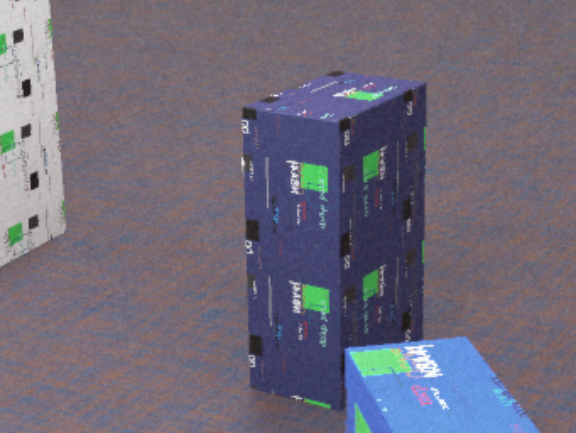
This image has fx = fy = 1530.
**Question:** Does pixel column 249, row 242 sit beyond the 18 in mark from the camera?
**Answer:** Yes

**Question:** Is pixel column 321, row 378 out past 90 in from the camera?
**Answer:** No

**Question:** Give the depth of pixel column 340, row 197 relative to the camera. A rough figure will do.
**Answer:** Roughly 33 in.

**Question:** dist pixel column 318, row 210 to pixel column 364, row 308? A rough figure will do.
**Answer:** Looks like 3 in.

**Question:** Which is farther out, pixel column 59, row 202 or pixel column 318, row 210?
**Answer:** Pixel column 59, row 202.

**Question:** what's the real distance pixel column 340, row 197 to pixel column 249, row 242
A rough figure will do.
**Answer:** About 3 in.

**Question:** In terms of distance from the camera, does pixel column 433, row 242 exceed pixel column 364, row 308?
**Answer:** Yes

